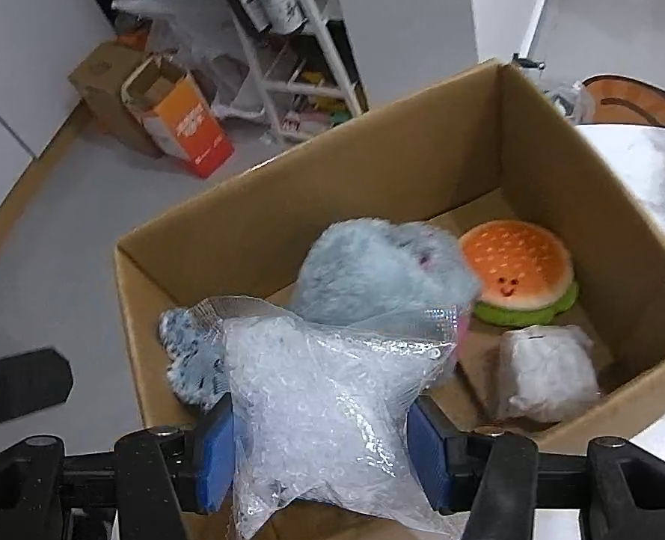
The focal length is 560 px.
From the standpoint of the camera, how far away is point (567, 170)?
22.6 cm

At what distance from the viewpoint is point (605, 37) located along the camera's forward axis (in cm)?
130.5

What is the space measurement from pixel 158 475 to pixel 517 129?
0.232 meters

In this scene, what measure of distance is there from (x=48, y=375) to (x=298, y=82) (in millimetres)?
1097

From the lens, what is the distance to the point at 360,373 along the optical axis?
0.461 ft

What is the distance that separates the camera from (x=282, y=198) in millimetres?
250

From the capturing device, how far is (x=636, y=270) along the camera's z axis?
200mm

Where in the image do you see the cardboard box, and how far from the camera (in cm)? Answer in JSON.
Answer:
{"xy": [230, 227], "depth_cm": 25.2}

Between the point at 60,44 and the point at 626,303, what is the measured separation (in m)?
1.652

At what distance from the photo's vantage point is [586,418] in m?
0.157

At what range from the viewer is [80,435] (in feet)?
3.640

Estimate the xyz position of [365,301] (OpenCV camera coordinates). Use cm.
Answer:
(1.2, 1.2, 20.9)

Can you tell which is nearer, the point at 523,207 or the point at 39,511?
the point at 39,511

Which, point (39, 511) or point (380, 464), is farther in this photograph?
point (380, 464)

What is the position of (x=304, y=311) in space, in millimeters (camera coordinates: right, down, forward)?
(-11, 17, 224)

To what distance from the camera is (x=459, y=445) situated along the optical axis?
101 millimetres

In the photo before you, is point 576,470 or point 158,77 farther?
point 158,77

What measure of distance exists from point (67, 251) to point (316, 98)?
770 mm
